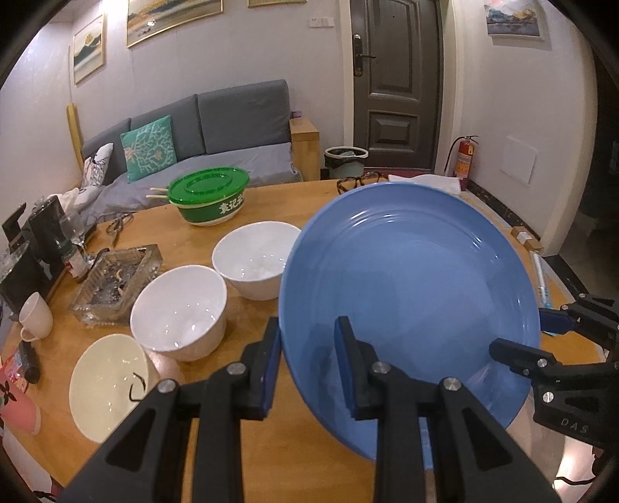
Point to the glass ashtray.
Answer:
(116, 286)

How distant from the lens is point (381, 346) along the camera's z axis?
0.13 metres

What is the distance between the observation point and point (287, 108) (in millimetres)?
1298

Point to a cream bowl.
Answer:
[108,383]

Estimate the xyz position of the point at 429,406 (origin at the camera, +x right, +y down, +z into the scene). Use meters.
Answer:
(0.040, 0.048, 0.061)

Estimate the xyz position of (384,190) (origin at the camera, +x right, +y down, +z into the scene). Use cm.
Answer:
(5.7, -5.4, 16.6)

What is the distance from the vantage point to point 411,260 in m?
0.16

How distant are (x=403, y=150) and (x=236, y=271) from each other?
82.82 inches

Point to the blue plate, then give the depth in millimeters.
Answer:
(410, 294), 149 millimeters

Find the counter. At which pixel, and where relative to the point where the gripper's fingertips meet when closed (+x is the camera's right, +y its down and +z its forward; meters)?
(271,445), offset (-0.033, 0.128, 0.032)

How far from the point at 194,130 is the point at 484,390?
1.77 metres

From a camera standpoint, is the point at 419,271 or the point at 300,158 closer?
the point at 419,271

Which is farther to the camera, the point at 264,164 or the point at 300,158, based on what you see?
the point at 264,164

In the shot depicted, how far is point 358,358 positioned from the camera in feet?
0.28

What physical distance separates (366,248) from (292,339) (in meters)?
0.08

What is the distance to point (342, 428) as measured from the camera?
0.09 metres

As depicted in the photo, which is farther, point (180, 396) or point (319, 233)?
point (319, 233)

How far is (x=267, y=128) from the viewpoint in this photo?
136.0 cm

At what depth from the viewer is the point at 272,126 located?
53.36 inches

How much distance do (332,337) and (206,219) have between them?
38.1cm

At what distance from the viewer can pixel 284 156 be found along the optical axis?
1.17 m
